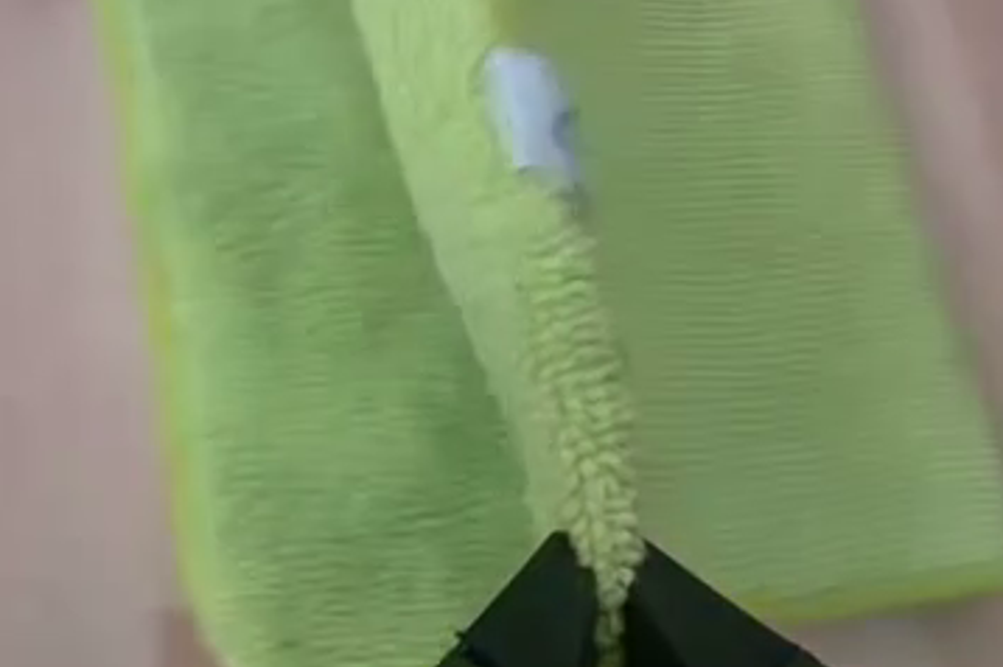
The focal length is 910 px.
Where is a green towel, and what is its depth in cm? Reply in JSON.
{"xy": [399, 365], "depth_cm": 14.8}
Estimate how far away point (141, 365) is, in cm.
15.3
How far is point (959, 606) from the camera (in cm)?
16.7
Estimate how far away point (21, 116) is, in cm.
16.1
